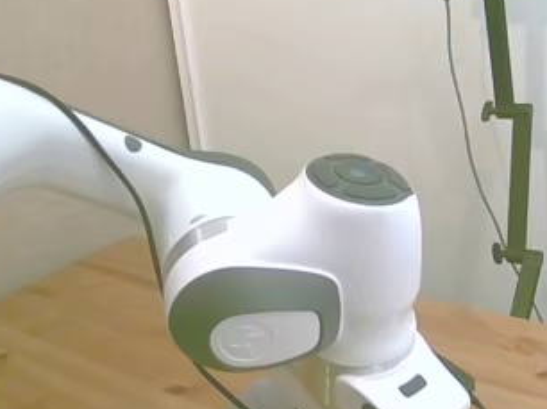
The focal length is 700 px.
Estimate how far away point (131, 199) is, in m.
0.520
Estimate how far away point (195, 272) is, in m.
0.435
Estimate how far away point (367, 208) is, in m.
0.427
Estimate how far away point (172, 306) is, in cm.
44.1
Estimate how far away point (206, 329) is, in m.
0.430
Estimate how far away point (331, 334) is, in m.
0.449
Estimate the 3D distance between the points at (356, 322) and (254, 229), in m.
0.094
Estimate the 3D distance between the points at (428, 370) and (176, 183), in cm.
22.4
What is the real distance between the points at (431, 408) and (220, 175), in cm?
21.6
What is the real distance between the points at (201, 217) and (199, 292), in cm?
6.4
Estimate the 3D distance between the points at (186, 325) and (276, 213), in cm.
8.9
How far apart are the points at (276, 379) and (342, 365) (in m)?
0.150
